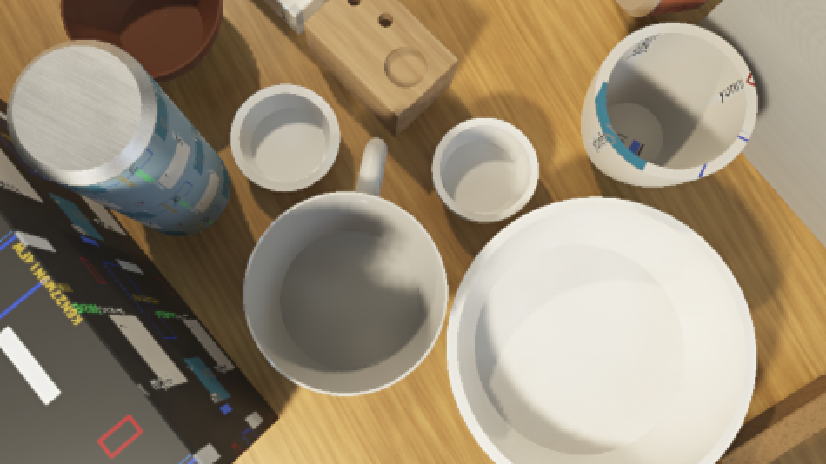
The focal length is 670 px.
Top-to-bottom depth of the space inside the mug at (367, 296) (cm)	6.7
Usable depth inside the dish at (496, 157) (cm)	1.7
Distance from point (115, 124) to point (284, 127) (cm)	14.3
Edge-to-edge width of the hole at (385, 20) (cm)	0.8
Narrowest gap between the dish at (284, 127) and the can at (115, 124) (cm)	0.7
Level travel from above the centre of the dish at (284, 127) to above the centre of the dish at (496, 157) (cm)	10.5
